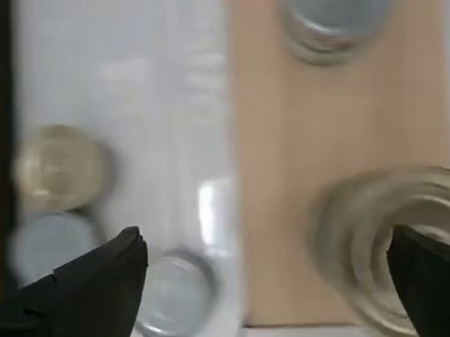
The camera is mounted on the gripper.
Counting pixel columns from the left edge, does the silver-lidded tin at pixel column 335, row 13 come after the middle column?
A) no
B) yes
B
Which half of the picture would contain the part of the gold-lidded tin at pixel column 430, row 198, left or right, after a flip that keeps the left and right edges where they are?
A) left
B) right
B
